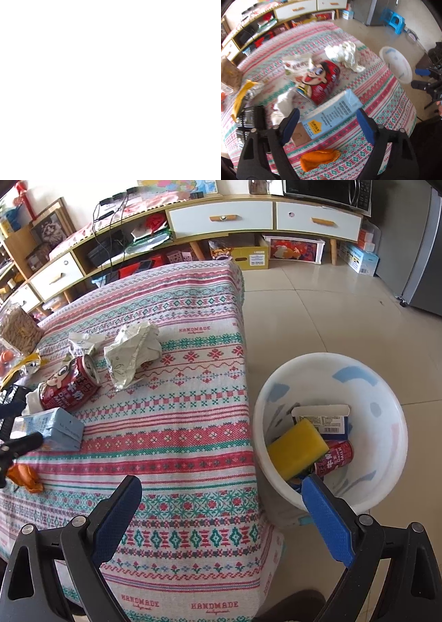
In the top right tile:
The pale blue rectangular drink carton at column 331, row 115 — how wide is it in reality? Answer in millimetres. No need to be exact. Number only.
37
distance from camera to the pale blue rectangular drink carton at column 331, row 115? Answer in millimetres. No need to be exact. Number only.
111
